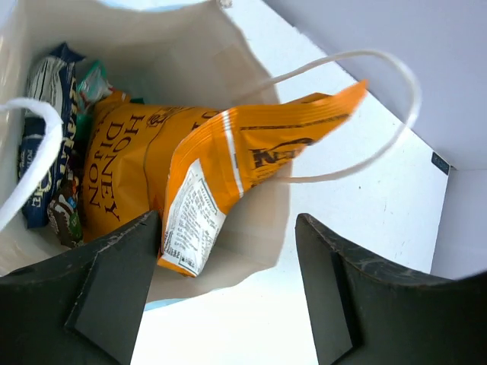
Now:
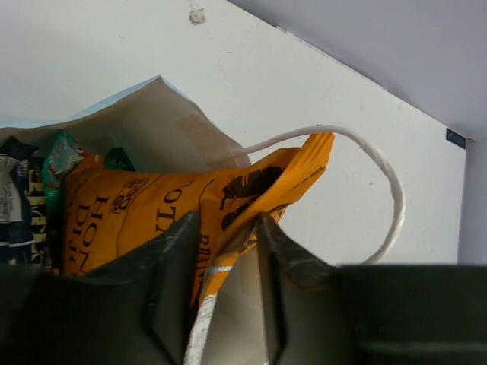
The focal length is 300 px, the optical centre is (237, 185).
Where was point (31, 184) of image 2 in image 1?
[71, 91]
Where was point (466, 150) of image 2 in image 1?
[448, 176]
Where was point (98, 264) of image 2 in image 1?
[123, 162]
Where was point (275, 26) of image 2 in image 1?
[292, 26]
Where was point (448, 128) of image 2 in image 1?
[434, 152]
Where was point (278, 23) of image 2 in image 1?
[295, 24]
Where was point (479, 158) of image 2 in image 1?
[458, 185]
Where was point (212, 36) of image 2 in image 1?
[236, 22]
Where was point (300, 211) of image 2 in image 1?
[293, 198]
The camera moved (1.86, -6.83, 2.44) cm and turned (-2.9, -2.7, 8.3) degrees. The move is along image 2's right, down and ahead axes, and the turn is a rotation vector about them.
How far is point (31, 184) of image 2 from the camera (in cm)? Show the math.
Same point in image 1: (71, 91)
Lens distortion: small
Without the rotation = (71, 91) rotated by (2.9, 2.7, -8.3) degrees = (74, 101)
Disparity in y = 101 - 184 = -83 px
Pixels from centre = 101 - 185 = -84 px
Depth = (focal length * move down - pixels from centre * move ahead) / disparity = (300 * (-6.83) - (-84) * 2.44) / (-83) = (-2049 - (-204.96)) / (-83) = -1844.04 / (-83) = 22.2 cm
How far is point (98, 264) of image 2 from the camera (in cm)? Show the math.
Same point in image 1: (123, 162)
Lens distortion: small
Without the rotation = (123, 162) rotated by (2.9, 2.7, -8.3) degrees = (135, 163)
Disparity in y = 163 - 264 = -101 px
Pixels from centre = 163 - 185 = -22 px
Depth = (focal length * move down - pixels from centre * move ahead) / disparity = (300 * (-6.83) - (-22) * 2.44) / (-101) = (-2049 - (-53.68)) / (-101) = -1995.32 / (-101) = 19.8 cm
